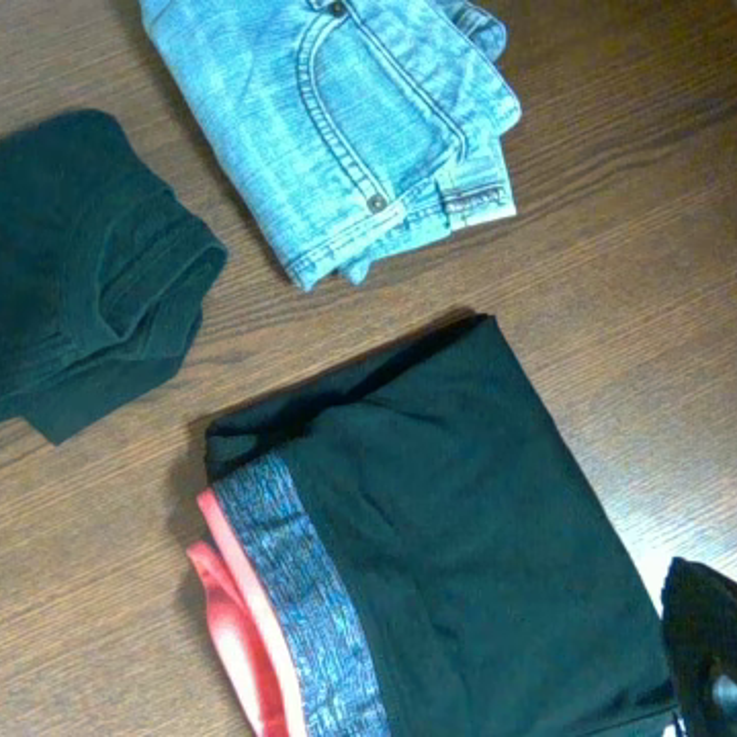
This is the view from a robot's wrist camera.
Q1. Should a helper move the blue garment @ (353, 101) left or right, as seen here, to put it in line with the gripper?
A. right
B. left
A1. B.

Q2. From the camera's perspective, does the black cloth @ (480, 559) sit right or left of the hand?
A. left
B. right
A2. B.

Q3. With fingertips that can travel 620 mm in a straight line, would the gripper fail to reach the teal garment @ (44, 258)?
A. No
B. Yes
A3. A.

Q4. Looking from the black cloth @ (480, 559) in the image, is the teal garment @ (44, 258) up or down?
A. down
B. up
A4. B.

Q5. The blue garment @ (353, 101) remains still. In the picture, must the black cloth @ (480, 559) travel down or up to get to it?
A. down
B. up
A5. B.

